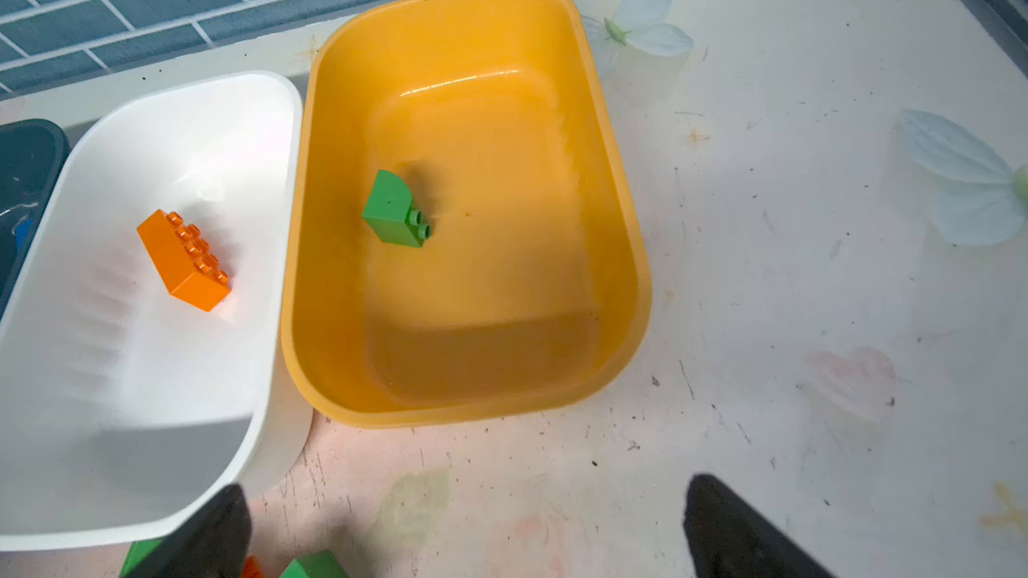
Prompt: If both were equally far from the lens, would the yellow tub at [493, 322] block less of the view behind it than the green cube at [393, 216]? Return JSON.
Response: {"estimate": "no"}

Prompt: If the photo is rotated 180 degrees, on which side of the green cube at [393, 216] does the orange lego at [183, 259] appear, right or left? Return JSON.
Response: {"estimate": "right"}

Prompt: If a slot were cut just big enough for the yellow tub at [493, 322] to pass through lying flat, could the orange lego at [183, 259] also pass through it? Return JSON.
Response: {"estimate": "yes"}

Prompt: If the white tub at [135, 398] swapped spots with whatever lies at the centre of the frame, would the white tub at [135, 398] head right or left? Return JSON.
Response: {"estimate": "right"}

